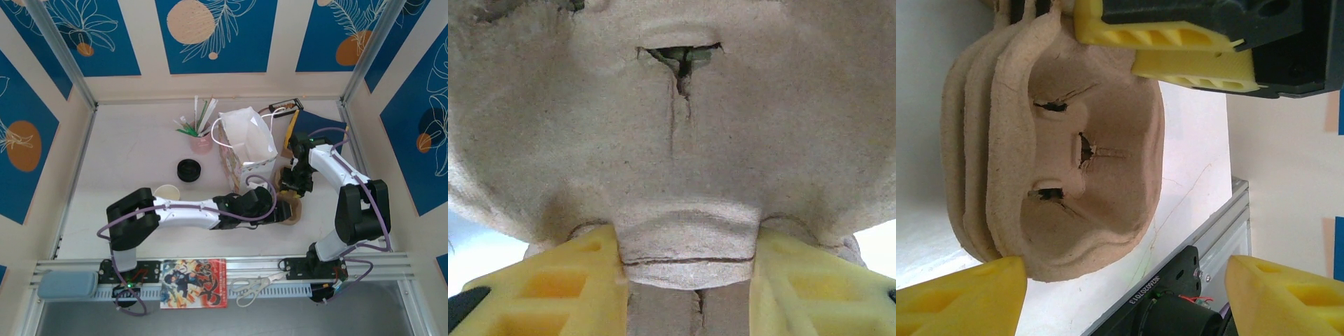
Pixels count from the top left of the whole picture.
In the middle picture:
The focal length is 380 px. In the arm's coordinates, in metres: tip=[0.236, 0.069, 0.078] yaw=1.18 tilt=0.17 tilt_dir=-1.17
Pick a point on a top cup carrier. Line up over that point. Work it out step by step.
Top cup carrier: pixel (686, 29)
Spot straight below the gripper: (689, 247)
Gap right in the picture ≈ -0.005 m
Gap up in the picture ≈ 0.046 m
Picture right, in the arm's axes = (cos(yaw), sin(yaw)) = (cos(1.18), sin(1.18)) = (0.381, 0.925)
Picture up, in the arm's axes = (-sin(yaw), cos(yaw)) = (-0.925, 0.381)
Move = gap right × picture right + gap up × picture up = -0.005 × (0.381, 0.925) + 0.046 × (-0.925, 0.381) = (-0.044, 0.013) m
New position = tip + move = (0.236, 0.069) + (-0.044, 0.013) = (0.192, 0.082) m
Distance to move = √((-0.044)² + 0.013²) = 0.046 m
Already lined up (within 0.02 m)? 0.046 ≥ 0.02, so no
